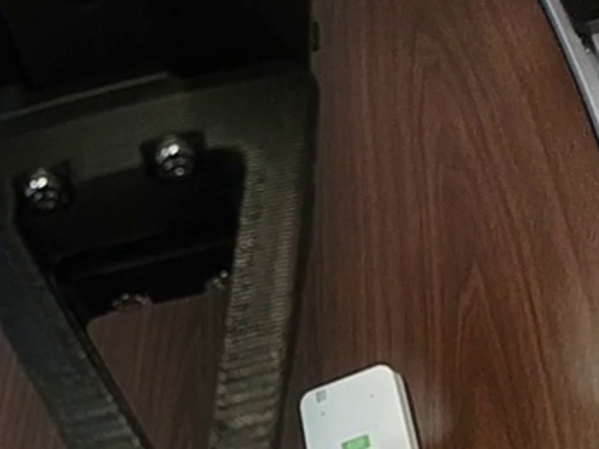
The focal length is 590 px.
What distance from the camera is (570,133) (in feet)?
1.06

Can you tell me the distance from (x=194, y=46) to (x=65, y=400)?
2.25 inches

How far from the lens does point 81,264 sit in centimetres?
9.9

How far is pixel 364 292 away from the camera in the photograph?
1.111ft

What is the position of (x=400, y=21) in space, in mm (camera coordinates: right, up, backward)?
(82, 162, -449)

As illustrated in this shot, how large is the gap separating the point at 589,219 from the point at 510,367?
91 mm

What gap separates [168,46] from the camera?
0.304ft

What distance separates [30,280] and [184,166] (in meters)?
0.03

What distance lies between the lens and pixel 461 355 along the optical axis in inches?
11.39

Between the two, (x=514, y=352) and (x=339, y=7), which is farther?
(x=339, y=7)

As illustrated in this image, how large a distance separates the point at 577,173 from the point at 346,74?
0.20 metres

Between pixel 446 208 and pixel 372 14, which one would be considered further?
pixel 372 14

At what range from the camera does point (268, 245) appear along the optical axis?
82 millimetres

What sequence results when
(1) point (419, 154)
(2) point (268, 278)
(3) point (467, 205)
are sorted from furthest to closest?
(1) point (419, 154) > (3) point (467, 205) > (2) point (268, 278)

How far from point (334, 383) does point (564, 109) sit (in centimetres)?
21.4

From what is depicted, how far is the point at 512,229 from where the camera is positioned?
12.27 inches

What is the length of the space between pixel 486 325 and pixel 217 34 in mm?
244

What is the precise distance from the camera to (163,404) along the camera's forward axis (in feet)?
1.22

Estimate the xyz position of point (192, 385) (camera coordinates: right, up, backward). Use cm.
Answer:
(-6.9, -10.4, -36.6)

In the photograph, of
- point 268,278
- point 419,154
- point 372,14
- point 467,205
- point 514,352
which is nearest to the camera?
point 268,278

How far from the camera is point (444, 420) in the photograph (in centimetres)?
27.6

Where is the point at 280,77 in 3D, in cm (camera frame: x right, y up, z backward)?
(-0.3, 2.4, -9.4)

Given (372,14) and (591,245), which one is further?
(372,14)
